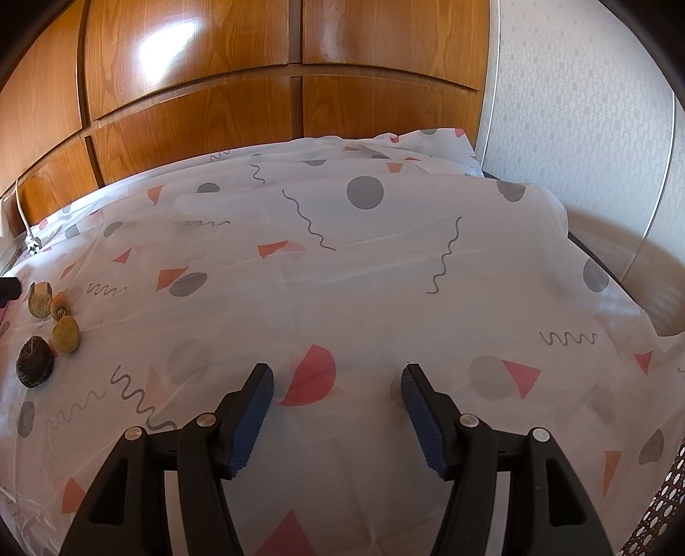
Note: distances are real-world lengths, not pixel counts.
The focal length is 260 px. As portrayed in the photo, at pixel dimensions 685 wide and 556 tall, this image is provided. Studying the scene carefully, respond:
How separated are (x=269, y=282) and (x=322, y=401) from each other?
89 mm

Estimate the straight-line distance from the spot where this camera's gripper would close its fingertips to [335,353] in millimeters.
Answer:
9

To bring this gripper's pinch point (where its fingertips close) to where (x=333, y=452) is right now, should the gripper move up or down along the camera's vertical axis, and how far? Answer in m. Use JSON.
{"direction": "down", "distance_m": 0.027}

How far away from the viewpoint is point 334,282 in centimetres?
16.8

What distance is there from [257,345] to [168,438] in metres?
0.072

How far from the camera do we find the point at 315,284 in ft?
0.550

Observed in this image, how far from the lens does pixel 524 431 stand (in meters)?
0.093

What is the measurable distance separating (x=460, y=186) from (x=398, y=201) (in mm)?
58

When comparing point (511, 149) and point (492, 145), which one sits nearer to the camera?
point (511, 149)

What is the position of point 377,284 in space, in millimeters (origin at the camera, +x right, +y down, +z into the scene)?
(26, -8, 167)

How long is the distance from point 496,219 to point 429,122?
0.346 m

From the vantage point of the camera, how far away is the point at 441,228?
198 millimetres

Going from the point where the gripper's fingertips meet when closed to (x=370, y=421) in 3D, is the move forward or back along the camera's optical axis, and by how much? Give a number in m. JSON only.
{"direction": "back", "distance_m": 0.025}

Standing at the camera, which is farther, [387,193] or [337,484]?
[387,193]

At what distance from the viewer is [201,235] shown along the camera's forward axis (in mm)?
215

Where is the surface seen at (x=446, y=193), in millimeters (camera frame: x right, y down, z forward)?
(92, -87, 195)

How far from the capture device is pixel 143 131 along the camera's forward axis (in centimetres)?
27.9

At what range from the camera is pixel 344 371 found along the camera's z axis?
12.3cm

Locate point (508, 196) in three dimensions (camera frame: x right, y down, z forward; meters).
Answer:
(0.151, -0.089, 0.183)

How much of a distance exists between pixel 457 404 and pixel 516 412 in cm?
3.5

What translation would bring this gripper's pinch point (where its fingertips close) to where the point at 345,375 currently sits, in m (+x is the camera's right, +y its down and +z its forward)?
(0.003, 0.001, -0.008)

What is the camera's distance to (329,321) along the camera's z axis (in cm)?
14.5

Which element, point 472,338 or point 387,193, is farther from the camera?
point 387,193

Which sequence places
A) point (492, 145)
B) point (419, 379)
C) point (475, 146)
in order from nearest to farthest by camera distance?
1. point (419, 379)
2. point (492, 145)
3. point (475, 146)

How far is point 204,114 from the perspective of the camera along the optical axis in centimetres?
30.4

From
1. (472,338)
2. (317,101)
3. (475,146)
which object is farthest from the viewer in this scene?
(475,146)

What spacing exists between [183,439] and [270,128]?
1.442 ft
